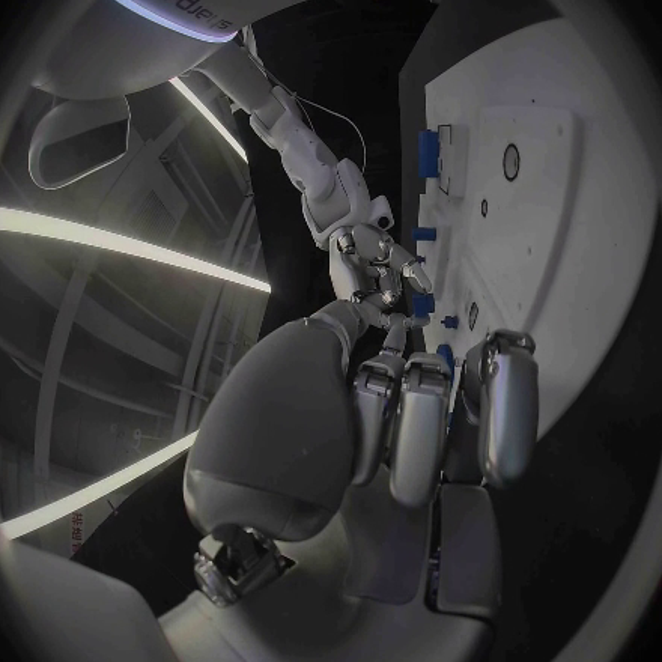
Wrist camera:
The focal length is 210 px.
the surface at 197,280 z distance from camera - 242.2 centimetres
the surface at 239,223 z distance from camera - 308.8 centimetres
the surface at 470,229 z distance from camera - 17.1 centimetres
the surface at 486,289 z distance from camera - 15.8 centimetres
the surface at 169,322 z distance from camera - 202.6 centimetres
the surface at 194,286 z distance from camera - 237.7 centimetres
